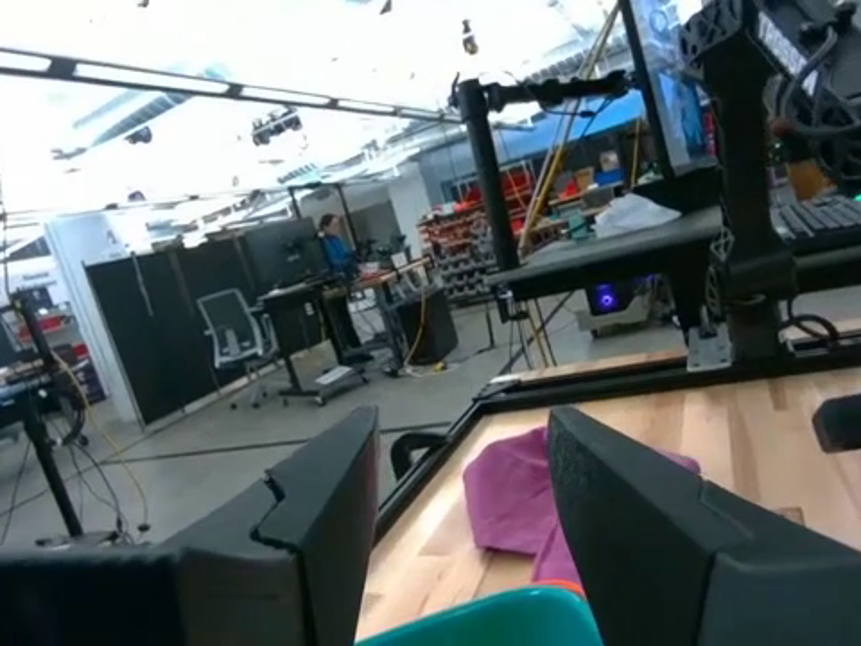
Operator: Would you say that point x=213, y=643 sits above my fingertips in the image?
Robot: no
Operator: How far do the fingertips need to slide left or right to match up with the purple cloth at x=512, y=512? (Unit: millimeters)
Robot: right: 78 mm
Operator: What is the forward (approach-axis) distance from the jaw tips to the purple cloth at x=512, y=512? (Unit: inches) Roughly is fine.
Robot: 13 in
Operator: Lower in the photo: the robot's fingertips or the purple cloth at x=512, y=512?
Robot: the purple cloth at x=512, y=512
